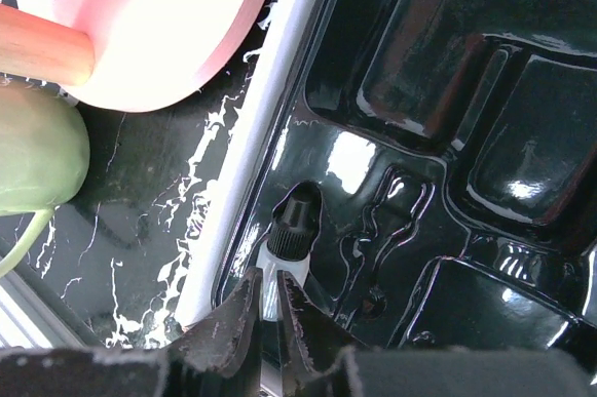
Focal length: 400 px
Question for the scene: gripper goes 4 cm ahead in its facing direction — is the green mug @ (1, 168) still beyond it? (yes/no) yes
Looking down from my wrist, is the green mug @ (1, 168) off to my left? (yes/no) yes
How far must you still advance to be level with the black cap @ (289, 242)? 0.8 cm
